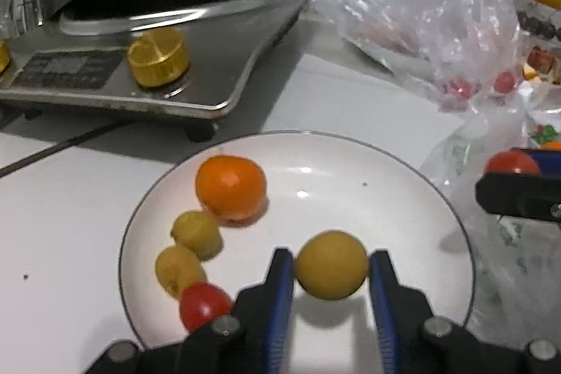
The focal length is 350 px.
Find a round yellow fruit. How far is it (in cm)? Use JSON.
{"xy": [331, 265], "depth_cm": 11.0}
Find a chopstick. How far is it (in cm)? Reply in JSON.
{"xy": [35, 159], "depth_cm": 22.8}
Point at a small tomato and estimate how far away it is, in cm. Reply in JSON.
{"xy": [203, 305], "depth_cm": 13.1}
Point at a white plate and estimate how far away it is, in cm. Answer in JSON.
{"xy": [387, 170], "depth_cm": 22.0}
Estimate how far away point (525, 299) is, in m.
0.177
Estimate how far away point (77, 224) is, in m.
0.188
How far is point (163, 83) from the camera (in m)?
0.194
